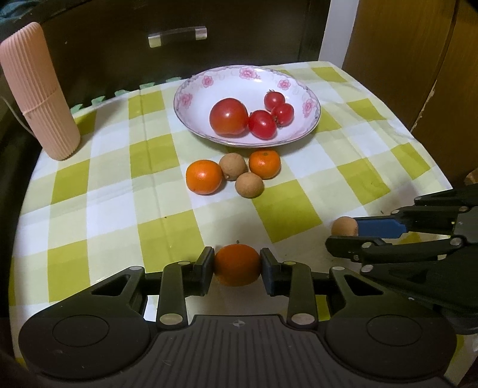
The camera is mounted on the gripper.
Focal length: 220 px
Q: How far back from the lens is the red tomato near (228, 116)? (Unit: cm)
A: 21.4 cm
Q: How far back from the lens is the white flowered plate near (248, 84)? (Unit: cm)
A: 29.7 cm
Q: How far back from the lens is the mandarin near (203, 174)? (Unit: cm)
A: 19.1 cm
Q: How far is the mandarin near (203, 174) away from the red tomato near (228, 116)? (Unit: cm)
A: 6.9 cm
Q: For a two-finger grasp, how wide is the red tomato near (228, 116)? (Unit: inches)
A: 1.6 in
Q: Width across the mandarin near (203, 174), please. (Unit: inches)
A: 1.3 in
